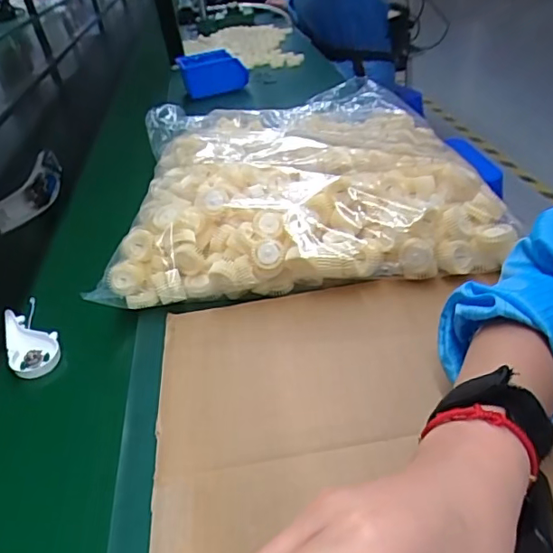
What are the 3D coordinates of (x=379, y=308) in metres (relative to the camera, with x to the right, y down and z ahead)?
(0.096, 0.030, 0.487)

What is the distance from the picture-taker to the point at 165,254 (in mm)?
530

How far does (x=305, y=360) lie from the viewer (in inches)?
17.42

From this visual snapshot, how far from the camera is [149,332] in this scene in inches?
19.88

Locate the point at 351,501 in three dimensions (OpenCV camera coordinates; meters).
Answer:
(0.027, 0.082, 0.192)

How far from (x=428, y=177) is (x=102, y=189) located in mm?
476

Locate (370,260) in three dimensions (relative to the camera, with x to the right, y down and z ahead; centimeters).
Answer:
(8.9, -1.5, 49.6)

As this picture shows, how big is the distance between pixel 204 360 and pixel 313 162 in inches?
9.77

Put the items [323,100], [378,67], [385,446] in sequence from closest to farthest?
[385,446] < [323,100] < [378,67]

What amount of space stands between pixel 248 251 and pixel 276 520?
0.254 metres

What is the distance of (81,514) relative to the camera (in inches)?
21.71

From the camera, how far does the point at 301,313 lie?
49.6 centimetres

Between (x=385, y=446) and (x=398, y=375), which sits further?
(x=398, y=375)

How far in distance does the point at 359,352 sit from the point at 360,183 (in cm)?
17.4

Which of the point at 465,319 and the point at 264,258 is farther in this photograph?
the point at 264,258

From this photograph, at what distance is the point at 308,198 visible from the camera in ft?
1.694

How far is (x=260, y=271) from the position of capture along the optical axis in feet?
1.654

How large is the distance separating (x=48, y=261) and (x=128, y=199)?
0.174 metres

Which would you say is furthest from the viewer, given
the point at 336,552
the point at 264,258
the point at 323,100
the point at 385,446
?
the point at 323,100

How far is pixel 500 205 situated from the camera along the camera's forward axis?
0.523 meters

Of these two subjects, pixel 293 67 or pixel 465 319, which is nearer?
pixel 465 319

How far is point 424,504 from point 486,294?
183 millimetres

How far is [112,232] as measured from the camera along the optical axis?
82.7 cm
